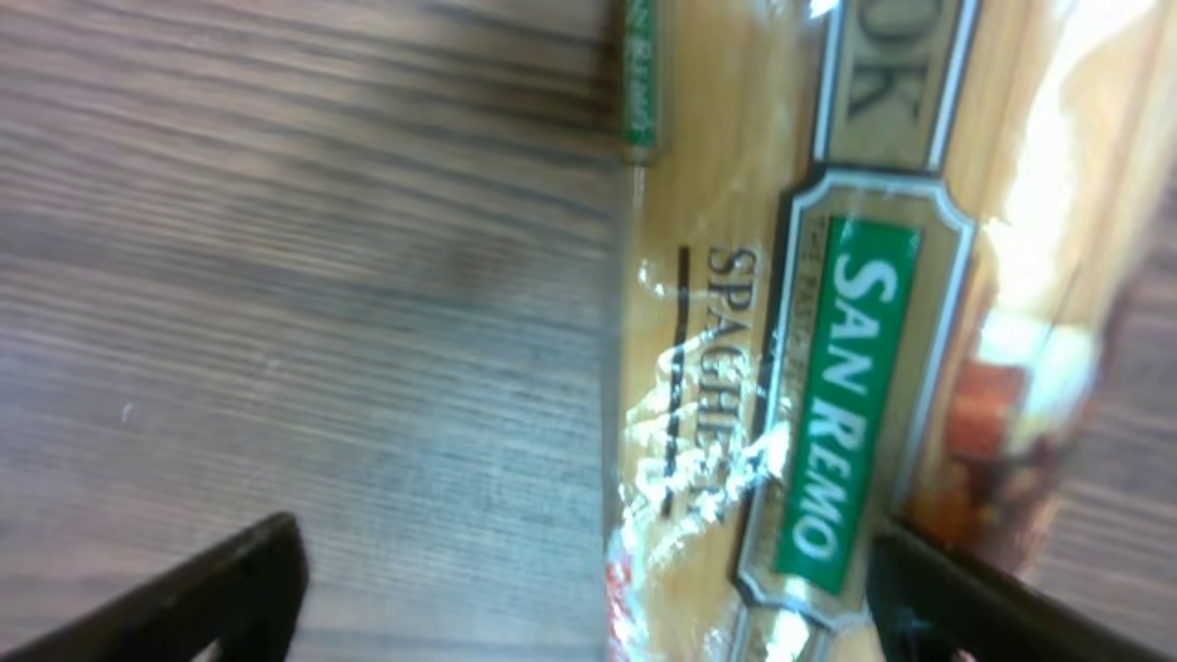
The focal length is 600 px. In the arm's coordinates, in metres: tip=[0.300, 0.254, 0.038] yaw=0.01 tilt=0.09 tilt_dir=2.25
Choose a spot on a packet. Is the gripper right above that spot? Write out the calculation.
Packet: pixel (902, 153)
Where the gripper would land: (594, 410)
Error right in the image: about 0.042 m
Error up in the image: about 0.061 m
Image right, in the arm's axes = (cos(yaw), sin(yaw)) = (cos(0.01), sin(0.01)) = (1.000, 0.010)
Image up, in the arm's axes = (-sin(yaw), cos(yaw)) = (-0.010, 1.000)
Move = error right * image right + error up * image up = 0.042 * (1.000, 0.010) + 0.061 * (-0.010, 1.000) = (0.041, 0.061) m
New position = tip + move = (0.300, 0.254) + (0.041, 0.061) = (0.341, 0.315) m
Length of the move = sqrt(0.041^2 + 0.061^2) = 0.073 m
Lined up (within 0.02 m)? 0.073 >= 0.02, so no
